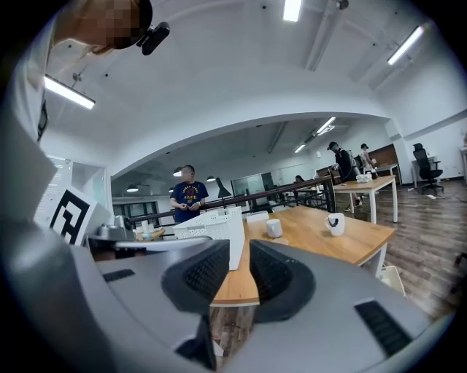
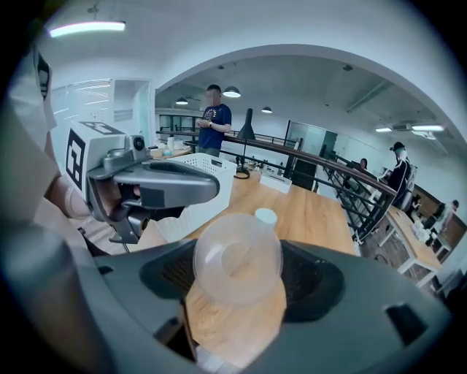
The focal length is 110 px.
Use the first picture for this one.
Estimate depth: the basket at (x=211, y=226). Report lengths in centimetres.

36.9 centimeters

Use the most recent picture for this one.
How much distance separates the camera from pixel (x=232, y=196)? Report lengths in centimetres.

61.3 centimeters

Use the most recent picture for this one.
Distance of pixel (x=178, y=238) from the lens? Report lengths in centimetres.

31.9 centimeters

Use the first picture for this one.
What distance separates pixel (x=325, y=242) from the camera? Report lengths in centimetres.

37.8 centimeters

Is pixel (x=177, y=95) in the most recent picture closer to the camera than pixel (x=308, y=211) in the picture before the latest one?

No

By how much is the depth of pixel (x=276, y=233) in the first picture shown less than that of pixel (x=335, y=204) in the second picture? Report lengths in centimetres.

9.0 centimeters

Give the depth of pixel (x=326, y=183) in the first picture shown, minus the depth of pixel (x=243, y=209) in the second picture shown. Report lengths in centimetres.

106.2 centimeters

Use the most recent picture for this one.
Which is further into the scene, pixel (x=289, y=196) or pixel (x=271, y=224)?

Pixel (x=289, y=196)

